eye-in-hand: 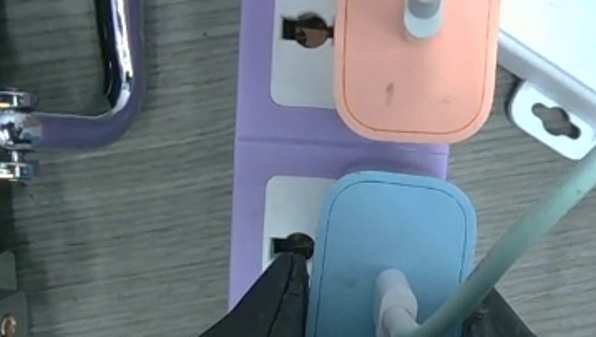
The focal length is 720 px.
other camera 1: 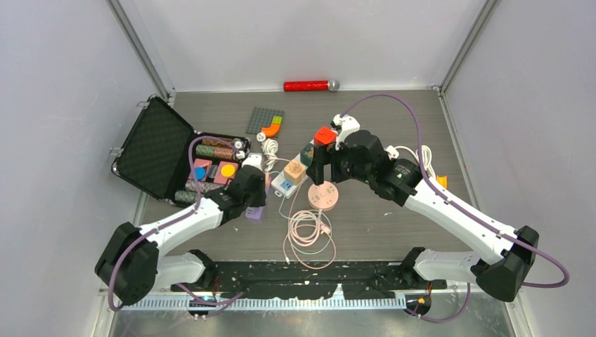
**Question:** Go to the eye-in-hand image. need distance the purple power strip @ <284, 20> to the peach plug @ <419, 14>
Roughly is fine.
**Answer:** 2 inches

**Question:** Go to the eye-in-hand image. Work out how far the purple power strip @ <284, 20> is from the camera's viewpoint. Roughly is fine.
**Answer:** 6 inches

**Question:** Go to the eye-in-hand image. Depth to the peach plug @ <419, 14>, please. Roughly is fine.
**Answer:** 4 inches

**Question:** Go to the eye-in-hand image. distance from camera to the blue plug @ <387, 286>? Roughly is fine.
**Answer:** 5 inches

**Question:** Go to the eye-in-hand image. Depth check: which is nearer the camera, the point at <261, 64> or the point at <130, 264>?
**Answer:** the point at <261, 64>

